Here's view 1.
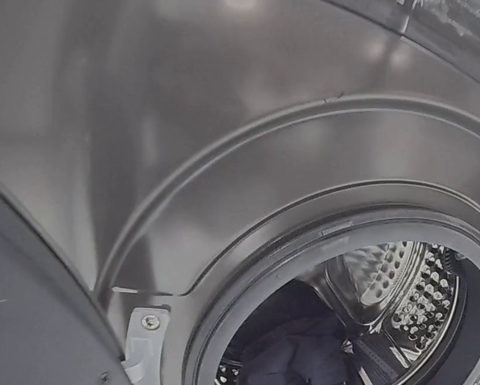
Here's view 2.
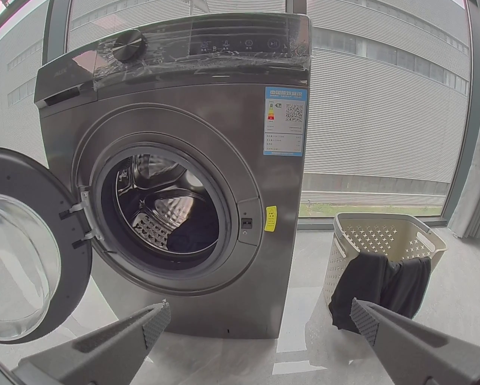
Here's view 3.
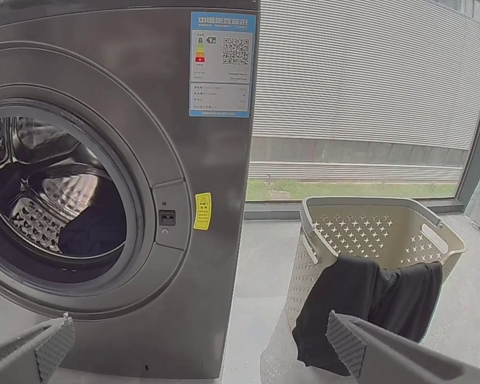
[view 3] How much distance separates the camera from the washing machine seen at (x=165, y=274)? Estimated at 39.3 cm.
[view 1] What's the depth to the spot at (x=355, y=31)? The spot at (x=355, y=31) sits about 14.7 cm away.
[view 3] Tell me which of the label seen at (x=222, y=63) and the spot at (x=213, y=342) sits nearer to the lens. Looks like the label seen at (x=222, y=63).
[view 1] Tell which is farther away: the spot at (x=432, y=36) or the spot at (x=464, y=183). The spot at (x=464, y=183) is farther.
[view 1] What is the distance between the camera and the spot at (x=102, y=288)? Estimated at 17.7 cm.
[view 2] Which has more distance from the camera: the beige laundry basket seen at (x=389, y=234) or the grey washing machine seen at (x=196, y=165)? I think the beige laundry basket.
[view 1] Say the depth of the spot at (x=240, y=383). Depth: 41.3 cm.
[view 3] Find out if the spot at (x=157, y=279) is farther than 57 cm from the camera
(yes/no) no
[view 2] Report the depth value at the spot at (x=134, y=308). Roughly 52.9 cm.
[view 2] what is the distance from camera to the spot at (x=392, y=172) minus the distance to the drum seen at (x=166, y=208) Roughly 45.9 cm.
